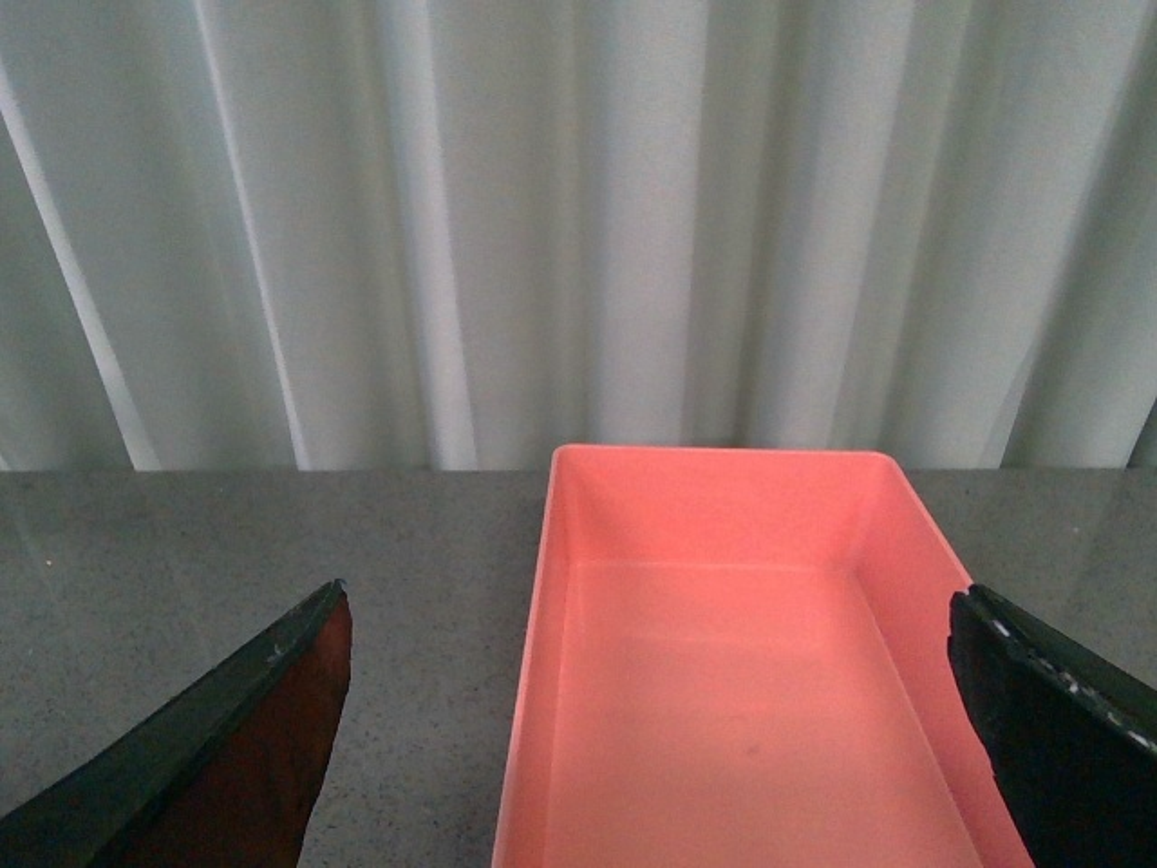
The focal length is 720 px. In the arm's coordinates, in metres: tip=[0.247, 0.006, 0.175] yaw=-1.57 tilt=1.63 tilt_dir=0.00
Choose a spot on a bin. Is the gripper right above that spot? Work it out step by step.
Bin: pixel (528, 688)
Going straight down, the gripper lands: below the picture
Error right in the picture ≈ -0.036 m
Error up in the picture ≈ 0.168 m
Picture right, in the arm's axes = (cos(yaw), sin(yaw)) = (cos(-1.57), sin(-1.57)) = (0.001, -1.000)
Picture up, in the arm's axes = (-sin(yaw), cos(yaw)) = (1.000, 0.001)
Move = error right · picture right + error up · picture up = -0.036 · (0.001, -1.000) + 0.168 · (1.000, 0.001) = (0.168, 0.036) m
Target = tip + move = (0.247, 0.006) + (0.168, 0.036) = (0.415, 0.042) m
Distance to move = √(0.168² + 0.036²) = 0.172 m
Lined up (within 0.02 m)? 0.172 ≥ 0.02, so no
